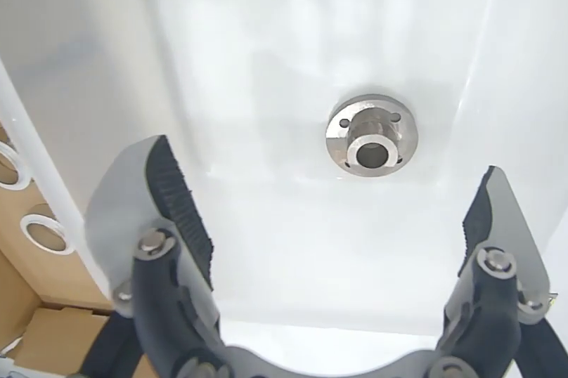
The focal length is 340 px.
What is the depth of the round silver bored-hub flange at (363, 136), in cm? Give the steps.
Real size ≈ 5.4 cm
Opposite edges: (326, 139), (416, 132)
Size in the image = √((416 − 326)² + (139 − 132)²) = 90 px
Distance from the camera = focal length × real size / size in the image = 340 × 5.4 / 90 = 20.4 cm
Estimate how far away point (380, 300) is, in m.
0.32
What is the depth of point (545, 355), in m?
0.07
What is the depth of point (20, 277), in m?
0.34
